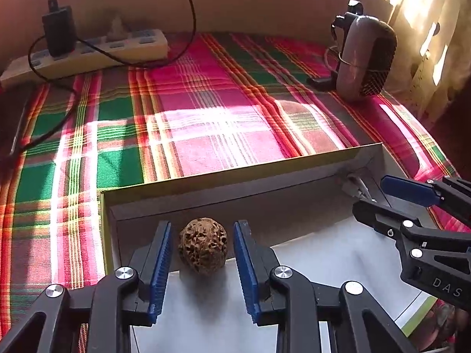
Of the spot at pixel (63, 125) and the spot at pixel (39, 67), the spot at pixel (63, 125) is lower.
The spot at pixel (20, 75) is 21 millimeters above the tabletop.
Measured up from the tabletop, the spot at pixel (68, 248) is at 0 millimeters.
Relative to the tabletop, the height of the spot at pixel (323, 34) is 27 millimeters.
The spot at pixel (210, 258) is 24 millimeters above the tabletop.
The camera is 145 millimeters above the tabletop.
